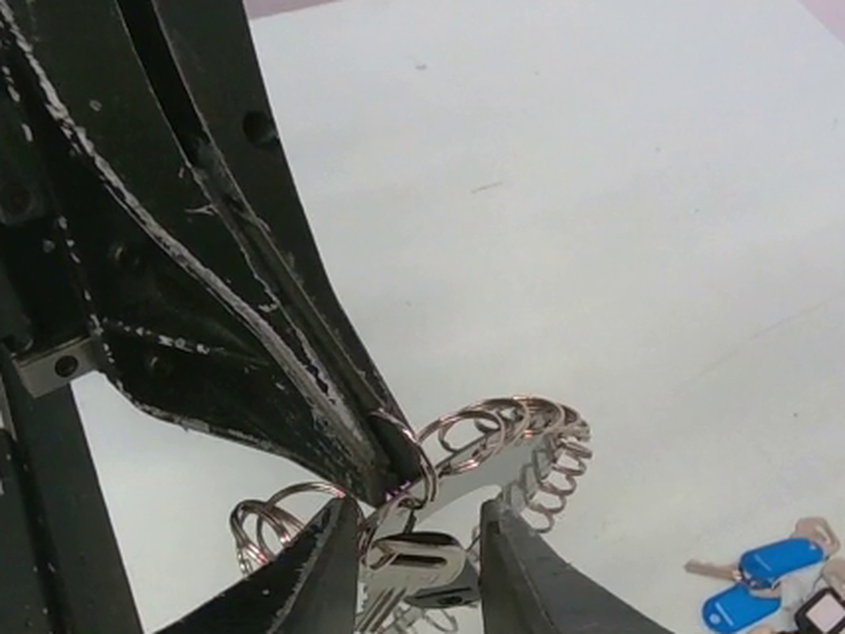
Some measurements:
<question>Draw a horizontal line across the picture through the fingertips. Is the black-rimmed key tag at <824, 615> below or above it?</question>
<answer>The black-rimmed key tag at <824, 615> appears below the fingertips in the picture.</answer>
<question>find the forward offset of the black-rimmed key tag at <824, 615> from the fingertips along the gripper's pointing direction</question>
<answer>I'd say 10.3 cm.</answer>
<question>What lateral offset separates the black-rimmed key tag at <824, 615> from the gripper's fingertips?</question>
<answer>22.0 cm right.</answer>
